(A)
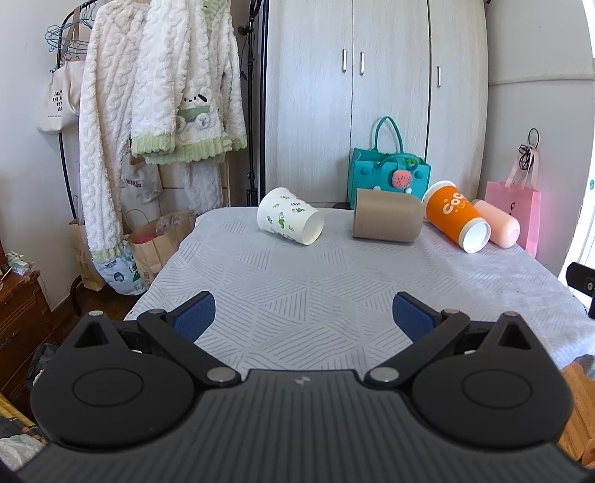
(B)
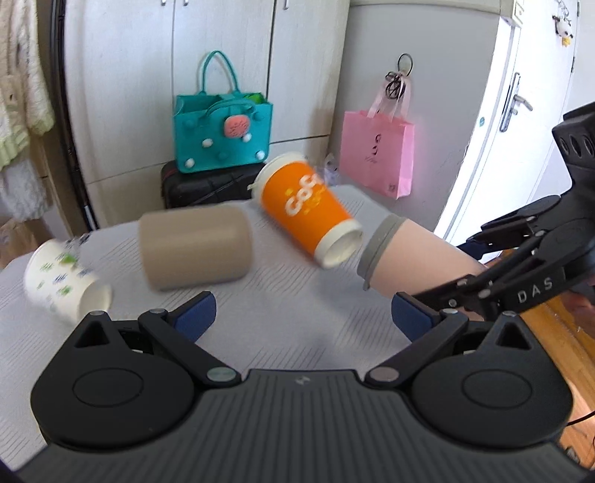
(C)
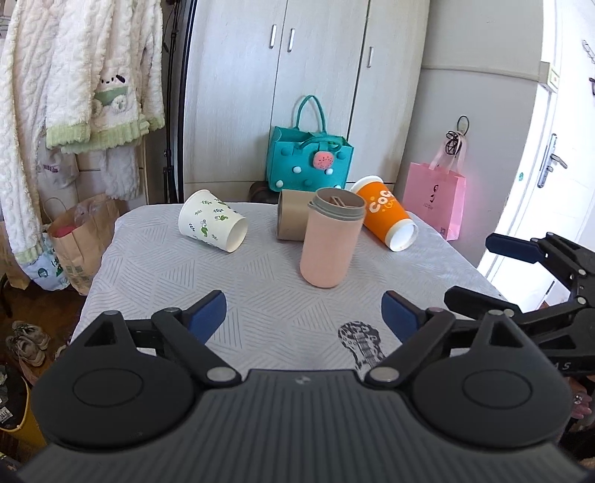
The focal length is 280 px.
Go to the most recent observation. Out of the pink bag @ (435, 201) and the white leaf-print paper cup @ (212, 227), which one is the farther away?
The pink bag.
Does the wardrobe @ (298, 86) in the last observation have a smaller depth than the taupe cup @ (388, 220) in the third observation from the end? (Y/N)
N.
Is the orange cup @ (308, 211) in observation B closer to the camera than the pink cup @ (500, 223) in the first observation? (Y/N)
Y.
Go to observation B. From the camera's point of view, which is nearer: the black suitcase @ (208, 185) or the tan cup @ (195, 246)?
The tan cup.
